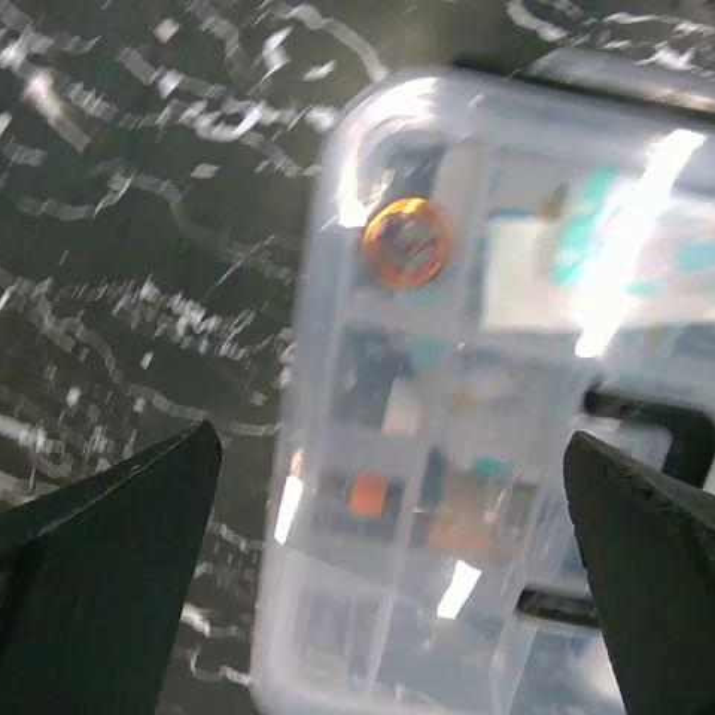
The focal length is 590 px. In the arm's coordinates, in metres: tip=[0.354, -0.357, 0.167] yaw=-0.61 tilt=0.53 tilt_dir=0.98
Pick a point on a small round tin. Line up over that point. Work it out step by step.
Small round tin: at (407, 239)
Spot straight below the gripper: (389, 394)
Offset right in the picture ~ 0.005 m
Offset up in the picture ~ 0.045 m
Picture right, in the arm's axes = (cos(yaw), sin(yaw)) = (cos(-0.61), sin(-0.61)) = (0.820, -0.573)
Picture up, in the arm's axes = (-sin(yaw), cos(yaw)) = (0.573, 0.820)
Move = offset right * picture right + offset up * picture up = 0.005 * (0.820, -0.573) + 0.045 * (0.573, 0.820) = (0.030, 0.034) m
New position = tip + move = (0.354, -0.357) + (0.030, 0.034) = (0.384, -0.323) m
Length of the move = sqrt(0.030**2 + 0.034**2) = 0.045 m
Lined up before moving (within 0.02 m)? 0.045 >= 0.02, so no
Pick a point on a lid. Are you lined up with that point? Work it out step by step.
Lid: at (542, 264)
Spot straight below the gripper: (389, 394)
Offset right in the picture ~ 0.043 m
Offset up in the picture ~ 0.038 m
Picture right, in the arm's axes = (cos(yaw), sin(yaw)) = (cos(-0.61), sin(-0.61)) = (0.820, -0.573)
Picture up, in the arm's axes = (-sin(yaw), cos(yaw)) = (0.573, 0.820)
Move = offset right * picture right + offset up * picture up = 0.043 * (0.820, -0.573) + 0.038 * (0.573, 0.820) = (0.057, 0.007) m
New position = tip + move = (0.354, -0.357) + (0.057, 0.007) = (0.411, -0.350) m
Length of the move = sqrt(0.057**2 + 0.007**2) = 0.057 m
Lined up (within 0.02 m)? 0.057 >= 0.02, so no
